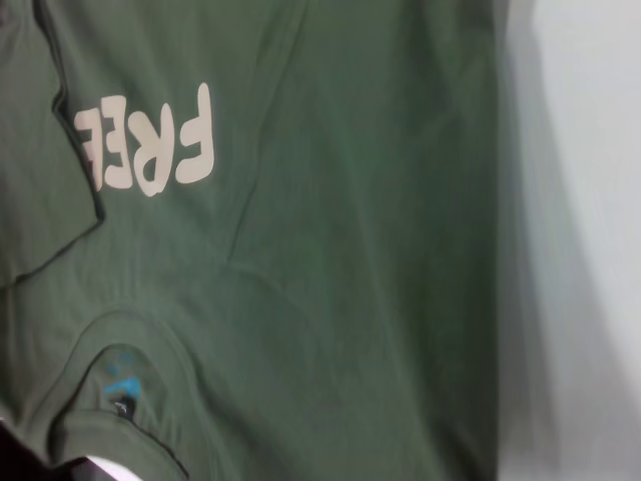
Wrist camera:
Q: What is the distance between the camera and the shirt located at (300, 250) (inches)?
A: About 10.1 inches.
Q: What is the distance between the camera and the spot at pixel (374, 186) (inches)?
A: About 8.8 inches.
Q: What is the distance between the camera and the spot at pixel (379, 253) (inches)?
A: About 8.8 inches.
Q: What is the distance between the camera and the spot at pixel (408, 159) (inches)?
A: About 8.5 inches.
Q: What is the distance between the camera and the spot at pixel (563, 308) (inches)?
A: About 7.6 inches.
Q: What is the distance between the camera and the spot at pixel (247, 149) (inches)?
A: About 10.9 inches.
